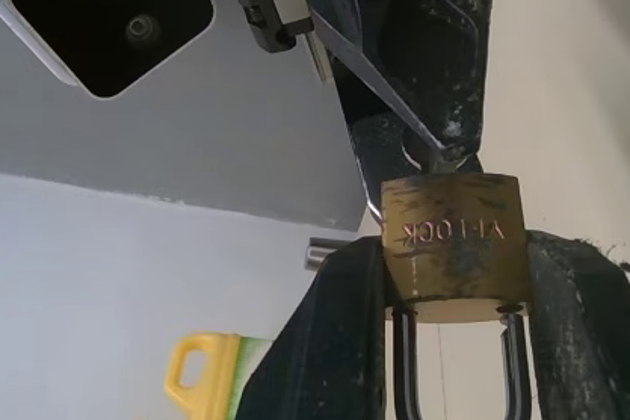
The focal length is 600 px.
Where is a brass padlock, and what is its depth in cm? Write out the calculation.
Location: (453, 228)
Edge pixels: (382, 240), (526, 240)
Size in pixels = 526 − 382 = 144 px
Physical size ≈ 2.2 cm
Depth = focal length × physical size / size in pixels = 600 × 2.2 / 144 = 9.2 cm
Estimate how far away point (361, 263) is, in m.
0.084
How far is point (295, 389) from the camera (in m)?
0.064
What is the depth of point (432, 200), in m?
0.095
